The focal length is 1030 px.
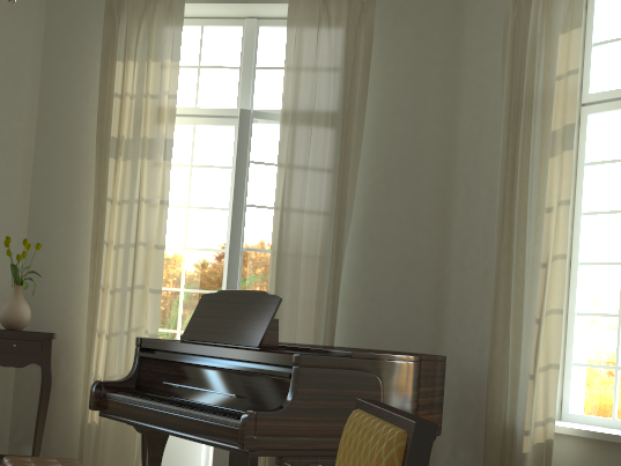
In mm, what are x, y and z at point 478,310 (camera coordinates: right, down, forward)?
(995, 466, 6236)

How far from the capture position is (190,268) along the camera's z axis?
23.2ft

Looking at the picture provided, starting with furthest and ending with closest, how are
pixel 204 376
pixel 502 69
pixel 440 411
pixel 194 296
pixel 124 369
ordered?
pixel 194 296
pixel 124 369
pixel 502 69
pixel 440 411
pixel 204 376

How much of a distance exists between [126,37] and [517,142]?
2624mm

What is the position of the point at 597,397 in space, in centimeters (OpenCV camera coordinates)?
(160, 92, 588)

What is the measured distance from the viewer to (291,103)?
257 inches

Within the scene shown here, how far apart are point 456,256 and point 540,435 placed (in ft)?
4.43

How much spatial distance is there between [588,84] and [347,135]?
143 cm

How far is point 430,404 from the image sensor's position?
5411 millimetres

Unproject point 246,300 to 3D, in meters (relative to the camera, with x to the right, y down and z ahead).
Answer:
(-0.31, 0.33, 4.99)

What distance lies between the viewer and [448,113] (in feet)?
21.7

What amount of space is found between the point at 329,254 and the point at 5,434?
8.29 ft

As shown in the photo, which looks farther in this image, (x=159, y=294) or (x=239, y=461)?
(x=159, y=294)

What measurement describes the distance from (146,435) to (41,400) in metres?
1.50

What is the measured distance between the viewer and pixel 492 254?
6.20m

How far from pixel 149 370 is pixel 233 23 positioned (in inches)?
113

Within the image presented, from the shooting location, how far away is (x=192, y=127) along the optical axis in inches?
283

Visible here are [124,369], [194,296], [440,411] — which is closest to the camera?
[440,411]

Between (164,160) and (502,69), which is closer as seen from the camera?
(502,69)

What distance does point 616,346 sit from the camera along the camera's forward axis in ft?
19.1

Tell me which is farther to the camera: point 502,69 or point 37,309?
point 37,309

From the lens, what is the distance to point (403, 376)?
15.5 ft

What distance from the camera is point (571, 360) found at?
19.8 feet
